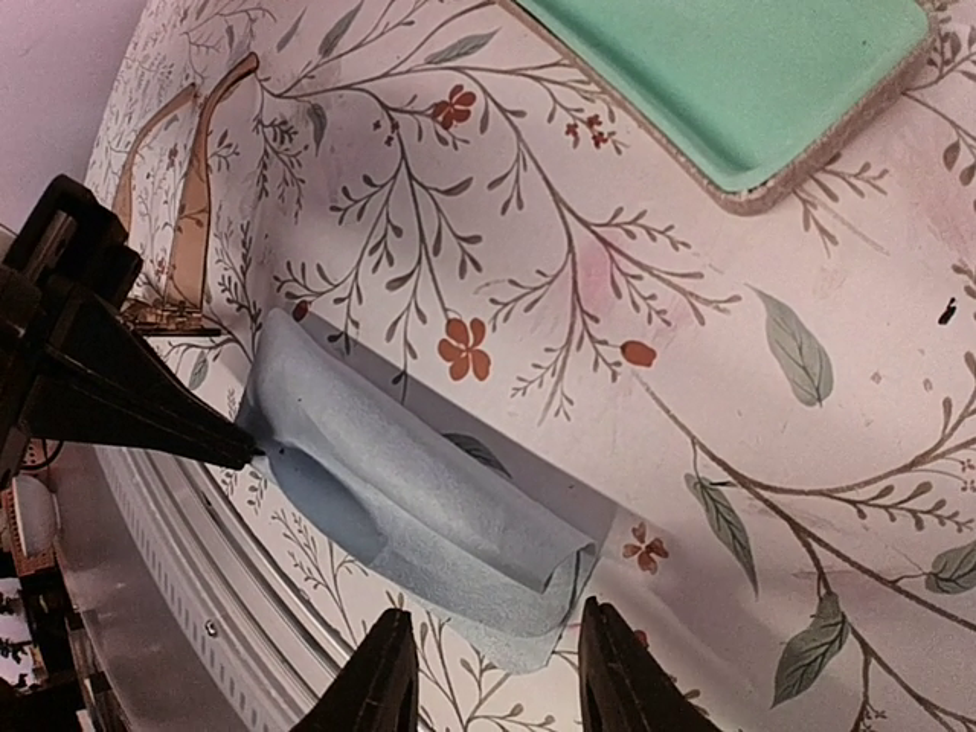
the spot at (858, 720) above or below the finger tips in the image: Below
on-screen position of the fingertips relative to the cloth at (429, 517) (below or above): Below
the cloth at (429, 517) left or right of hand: Left
